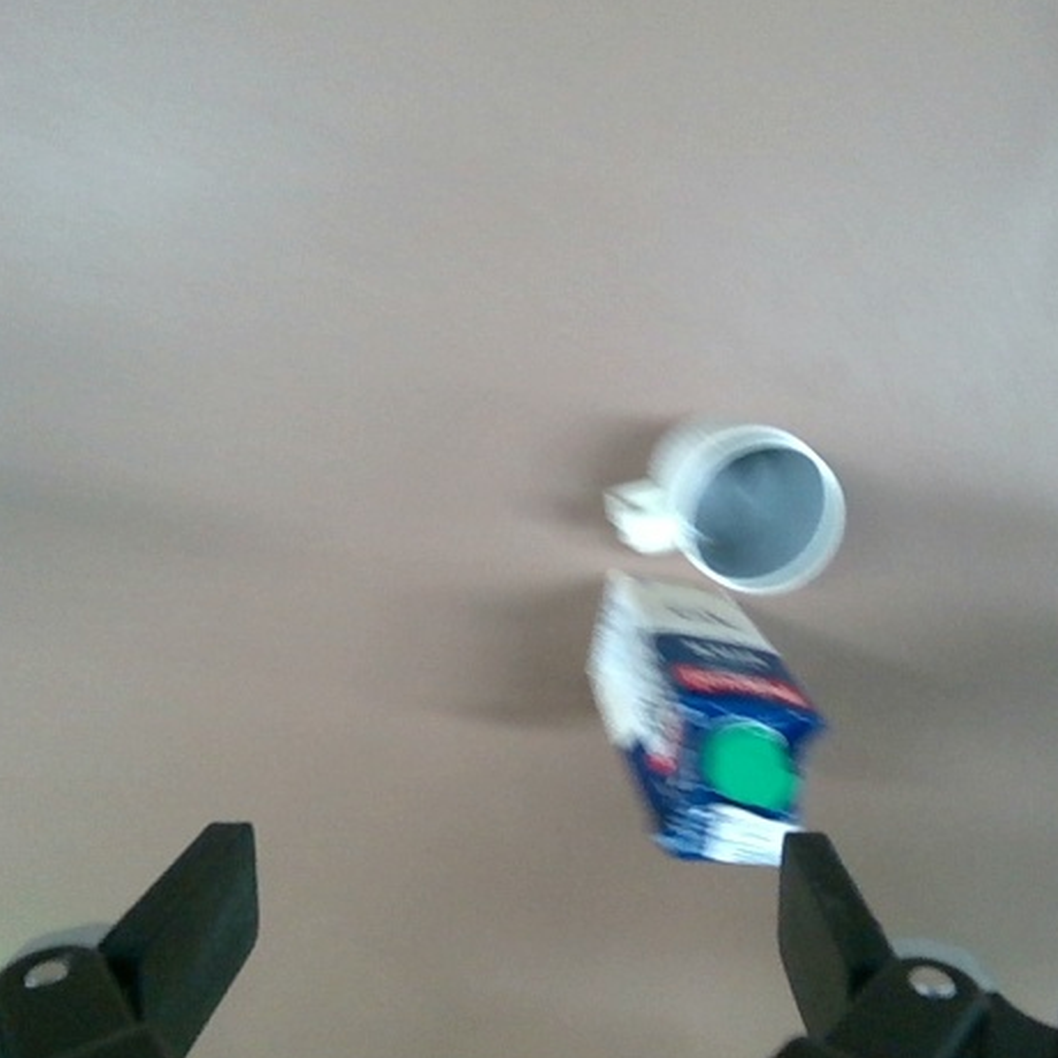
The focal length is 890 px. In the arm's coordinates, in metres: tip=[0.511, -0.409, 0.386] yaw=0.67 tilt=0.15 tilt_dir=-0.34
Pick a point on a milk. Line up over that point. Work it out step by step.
Milk: at (711, 753)
Going straight down, the gripper lands at: (507, 511)
Error right in the image ~ 0.082 m
Error up in the image ~ -0.073 m
Image right, in the arm's axes = (cos(yaw), sin(yaw)) = (cos(0.67), sin(0.67)) = (0.784, 0.621)
Image up, in the arm's axes = (-sin(yaw), cos(yaw)) = (-0.621, 0.784)
Move = error right * image right + error up * image up = 0.082 * (0.784, 0.621) + (-0.073) * (-0.621, 0.784) = (0.110, -0.006) m
Goal = tip + move = (0.511, -0.409) + (0.110, -0.006) = (0.621, -0.415) m
Distance to move = sqrt(0.110**2 + (-0.006)**2) = 0.110 m
Lined up to begin with (within 0.02 m)? 0.110 >= 0.02, so no
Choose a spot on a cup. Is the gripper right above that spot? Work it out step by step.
Cup: at (750, 502)
Going straight down, the gripper lands at: (507, 511)
Error right in the image ~ 0.147 m
Error up in the image ~ 0.002 m
Image right, in the arm's axes = (cos(yaw), sin(yaw)) = (cos(0.67), sin(0.67)) = (0.784, 0.621)
Image up, in the arm's axes = (-sin(yaw), cos(yaw)) = (-0.621, 0.784)
Move = error right * image right + error up * image up = 0.147 * (0.784, 0.621) + 0.002 * (-0.621, 0.784) = (0.114, 0.093) m
Goal = tip + move = (0.511, -0.409) + (0.114, 0.093) = (0.625, -0.316) m
Distance to move = sqrt(0.114**2 + 0.093**2) = 0.147 m
Lined up (within 0.02 m)? 0.147 >= 0.02, so no
